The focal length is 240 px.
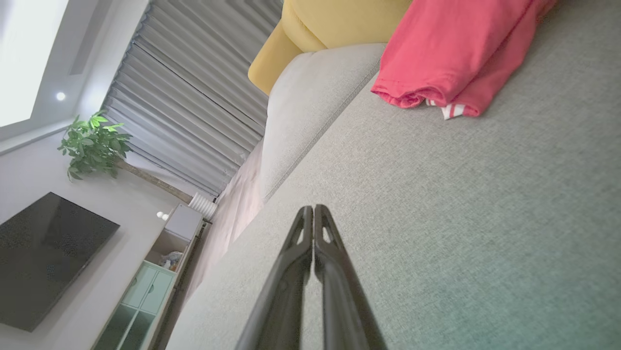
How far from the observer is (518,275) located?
0.115 metres

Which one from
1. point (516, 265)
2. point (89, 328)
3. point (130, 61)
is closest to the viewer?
point (516, 265)

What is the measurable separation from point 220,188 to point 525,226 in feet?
14.076

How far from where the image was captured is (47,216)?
6.766 feet

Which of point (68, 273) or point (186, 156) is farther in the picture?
point (186, 156)

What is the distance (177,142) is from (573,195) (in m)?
4.216

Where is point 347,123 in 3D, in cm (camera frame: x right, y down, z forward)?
(5.4, -10.5, 35.5)

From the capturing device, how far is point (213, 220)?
3.124 m

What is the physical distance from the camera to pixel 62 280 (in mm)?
1807

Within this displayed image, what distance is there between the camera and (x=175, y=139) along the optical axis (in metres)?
3.608

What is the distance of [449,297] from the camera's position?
134 millimetres

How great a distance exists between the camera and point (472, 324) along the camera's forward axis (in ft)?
0.395

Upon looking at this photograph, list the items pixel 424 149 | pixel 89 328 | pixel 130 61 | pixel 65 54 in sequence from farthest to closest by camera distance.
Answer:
pixel 130 61
pixel 65 54
pixel 89 328
pixel 424 149

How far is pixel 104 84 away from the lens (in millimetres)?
3068

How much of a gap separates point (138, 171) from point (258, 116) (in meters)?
1.797

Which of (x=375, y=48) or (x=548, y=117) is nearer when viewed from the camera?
(x=548, y=117)

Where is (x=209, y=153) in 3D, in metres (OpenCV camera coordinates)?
(-1.605, -0.652, 3.782)

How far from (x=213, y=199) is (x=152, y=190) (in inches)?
39.34

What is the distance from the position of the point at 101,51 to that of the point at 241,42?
175.9 centimetres

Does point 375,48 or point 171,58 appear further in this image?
point 171,58

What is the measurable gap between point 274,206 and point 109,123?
12.025 ft

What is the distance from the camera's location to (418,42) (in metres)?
0.228

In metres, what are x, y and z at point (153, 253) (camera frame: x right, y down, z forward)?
(-1.736, 0.655, 2.603)
